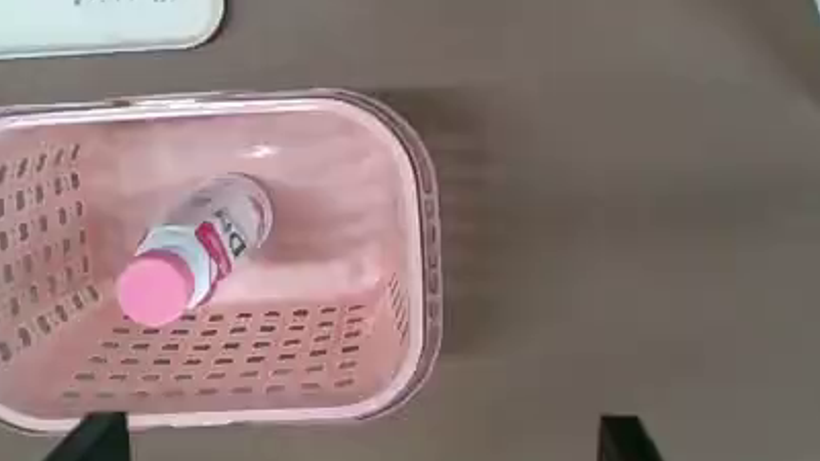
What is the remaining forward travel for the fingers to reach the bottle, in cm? 33.8 cm.
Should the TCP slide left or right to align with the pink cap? Left.
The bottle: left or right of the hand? Left.
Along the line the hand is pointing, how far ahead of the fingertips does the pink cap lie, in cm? 26.8 cm.
